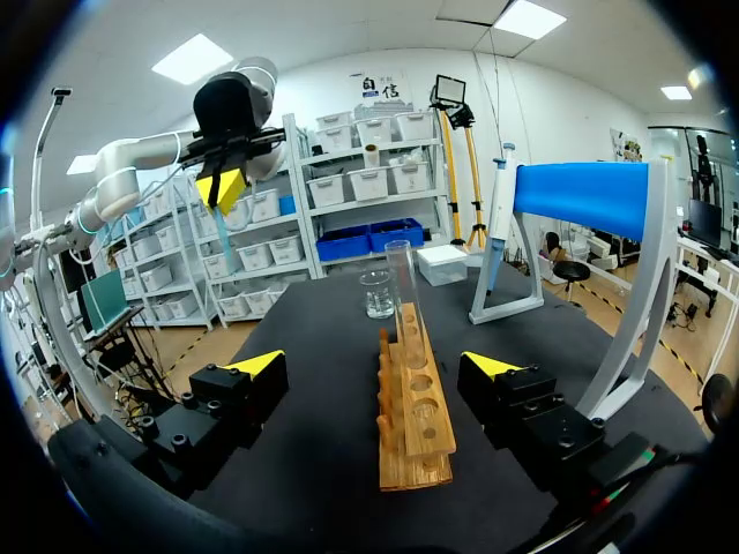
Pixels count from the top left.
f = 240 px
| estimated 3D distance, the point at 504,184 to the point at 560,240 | 2.80 m |
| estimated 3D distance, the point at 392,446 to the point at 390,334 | 0.24 m |
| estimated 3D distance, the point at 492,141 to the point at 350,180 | 1.62 m |
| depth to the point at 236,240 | 2.39 m |
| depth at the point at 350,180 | 1.86 m |
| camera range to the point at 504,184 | 0.29 m |
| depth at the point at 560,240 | 2.23 m |
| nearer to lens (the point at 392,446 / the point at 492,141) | the point at 392,446 |
